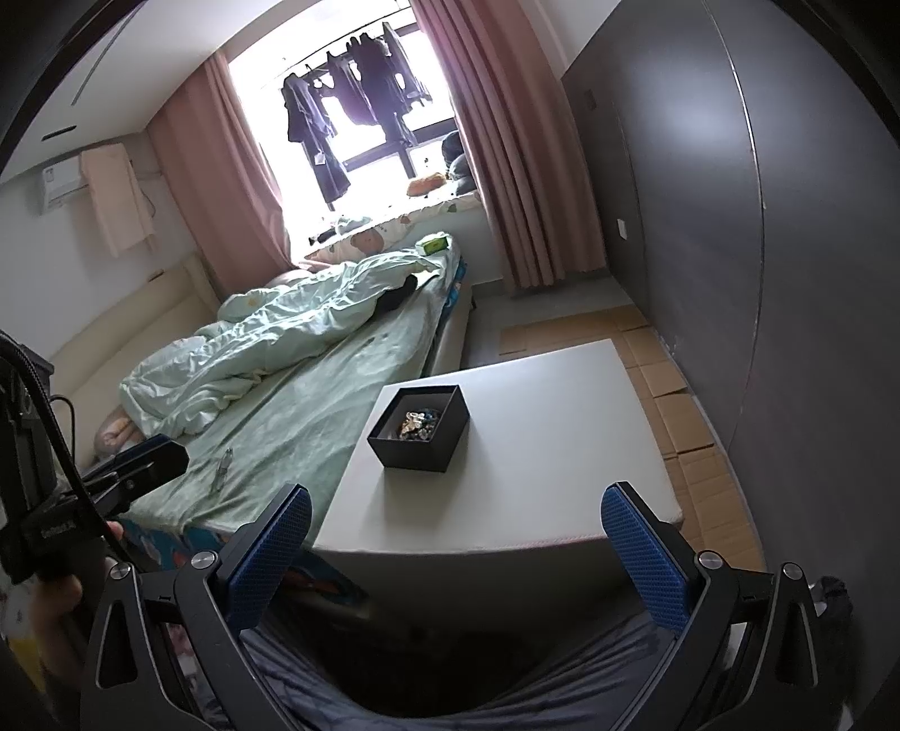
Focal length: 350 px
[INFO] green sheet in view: Yes
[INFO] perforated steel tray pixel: Not in this picture
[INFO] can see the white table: Yes
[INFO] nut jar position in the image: Not in view
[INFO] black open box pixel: (417,452)
